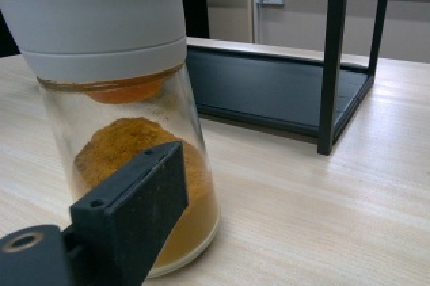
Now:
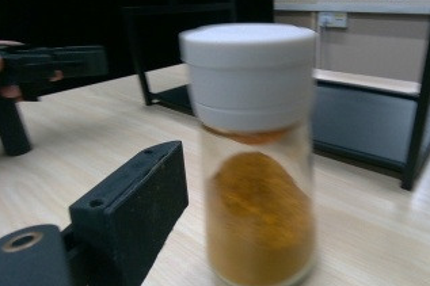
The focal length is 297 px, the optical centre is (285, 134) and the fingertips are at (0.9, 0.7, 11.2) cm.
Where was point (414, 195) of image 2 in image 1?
[330, 159]
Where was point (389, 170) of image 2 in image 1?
[306, 136]
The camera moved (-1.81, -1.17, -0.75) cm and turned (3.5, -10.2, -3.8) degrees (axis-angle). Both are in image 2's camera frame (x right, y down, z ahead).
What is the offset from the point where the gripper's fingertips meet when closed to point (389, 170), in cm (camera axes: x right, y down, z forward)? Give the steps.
In image 1: (306, 136)
Lens distortion: too large to triangulate
Estimated depth ≈ 31.0 cm
Right of the camera ≈ 11.0 cm
Down from the camera ≈ 3.7 cm
Offset = (right, down, depth) - fingertips = (11.0, 3.7, 31.0) - (0.9, 0.7, 11.2) = (10.1, 3.0, 19.8) cm
Would the fingertips close on that exact spot? no
